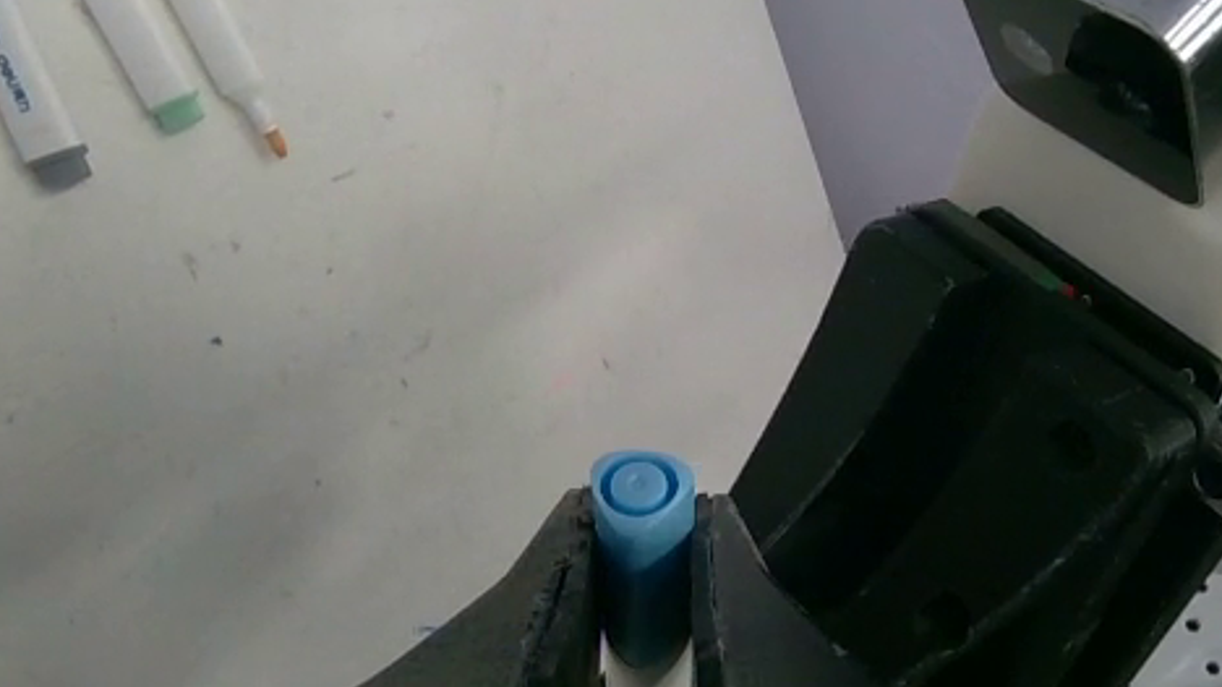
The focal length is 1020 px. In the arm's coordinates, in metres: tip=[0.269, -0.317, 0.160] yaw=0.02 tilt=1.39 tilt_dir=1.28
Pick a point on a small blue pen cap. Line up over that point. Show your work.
Small blue pen cap: at (641, 489)
Going straight down, the gripper lands at: (72, 575)
Offset right in the image ≈ -0.023 m, ignoring height (the point only appears right of the landing spot because of the viewpoint)
Offset up in the image ≈ -0.004 m
Image right, in the arm's axes = (cos(yaw), sin(yaw)) = (cos(0.02), sin(0.02)) = (1.000, 0.020)
Image up, in the arm's axes = (-sin(yaw), cos(yaw)) = (-0.020, 1.000)
Move = offset right × image right + offset up × image up = -0.023 × (1.000, 0.020) + (-0.004) × (-0.020, 1.000) = (-0.023, -0.004) m
New position = tip + move = (0.269, -0.317) + (-0.023, -0.004) = (0.246, -0.321) m
Length of the move = √((-0.023)² + (-0.004)²) = 0.023 m
Lined up already (within 0.02 m)? 0.023 ≥ 0.02, so no
